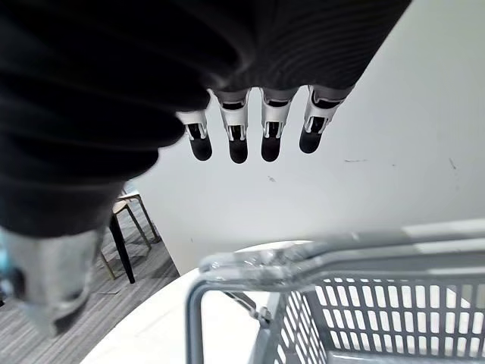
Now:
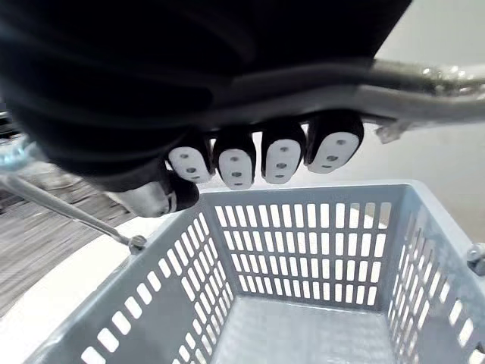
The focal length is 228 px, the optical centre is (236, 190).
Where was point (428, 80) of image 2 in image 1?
moved
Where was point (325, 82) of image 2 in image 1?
moved
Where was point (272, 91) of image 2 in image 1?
moved
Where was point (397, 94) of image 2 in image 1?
moved
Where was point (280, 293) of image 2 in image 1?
out of view
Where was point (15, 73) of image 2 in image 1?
on the gripper
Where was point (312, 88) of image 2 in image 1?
moved
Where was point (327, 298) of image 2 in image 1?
out of view
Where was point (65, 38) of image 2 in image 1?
on the gripper
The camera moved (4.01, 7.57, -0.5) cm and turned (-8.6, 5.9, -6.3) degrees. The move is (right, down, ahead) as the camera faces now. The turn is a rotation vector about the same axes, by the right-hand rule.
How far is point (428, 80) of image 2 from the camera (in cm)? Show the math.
Match in image 1: it moved, so can't triangulate
Depth by eye ≈ 5.9 cm
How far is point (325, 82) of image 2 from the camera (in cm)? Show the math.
Match in image 1: it moved, so can't triangulate
Depth by eye ≈ 6.0 cm
